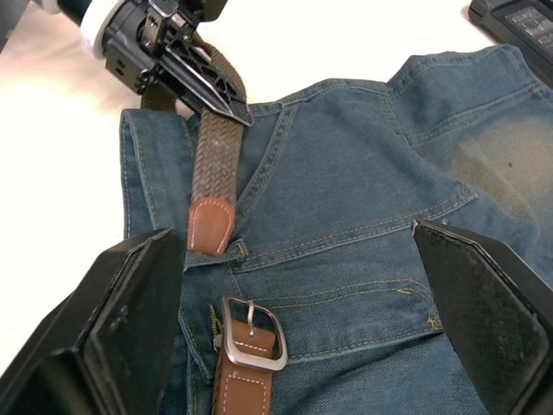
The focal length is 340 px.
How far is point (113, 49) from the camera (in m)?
0.220
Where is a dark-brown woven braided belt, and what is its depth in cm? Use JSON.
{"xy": [214, 159], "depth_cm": 23.9}
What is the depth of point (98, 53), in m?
0.228
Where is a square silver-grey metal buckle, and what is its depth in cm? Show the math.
Pixel: (251, 333)
Edge pixels: (253, 302), (256, 369)
Size in the image = √((256 - 253)² + (369 - 302)²) = 67 px
True size ≈ 4.1 cm
Depth = focal length · true size / size in the image = 340 · 4.1 / 67 = 20.8 cm
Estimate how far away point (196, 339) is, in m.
0.200
